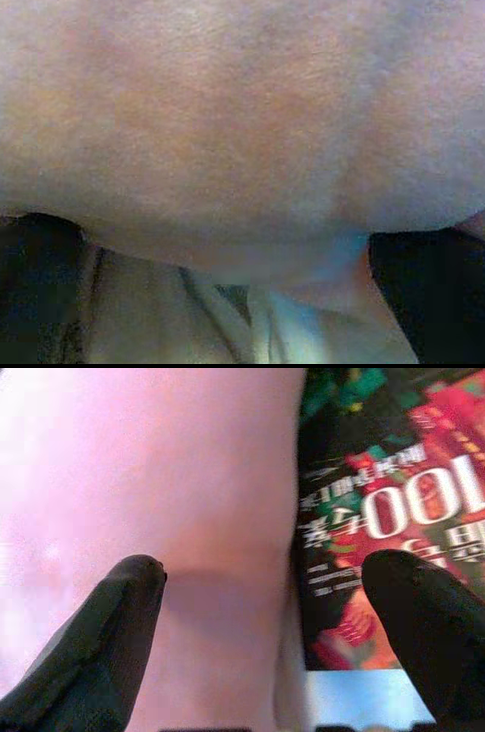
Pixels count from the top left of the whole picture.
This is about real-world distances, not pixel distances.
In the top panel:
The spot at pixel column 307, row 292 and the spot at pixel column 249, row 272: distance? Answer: Roughly 0.018 m
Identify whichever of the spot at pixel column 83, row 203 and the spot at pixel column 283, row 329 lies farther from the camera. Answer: The spot at pixel column 283, row 329
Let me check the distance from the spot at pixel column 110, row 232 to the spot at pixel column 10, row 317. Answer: Roughly 0.027 m
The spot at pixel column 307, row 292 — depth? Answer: Roughly 0.116 m
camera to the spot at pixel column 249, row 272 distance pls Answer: Roughly 0.106 m
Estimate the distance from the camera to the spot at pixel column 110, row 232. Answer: Roughly 0.089 m
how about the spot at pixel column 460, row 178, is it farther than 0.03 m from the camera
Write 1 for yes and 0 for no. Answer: 1
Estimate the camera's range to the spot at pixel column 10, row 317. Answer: Roughly 0.065 m
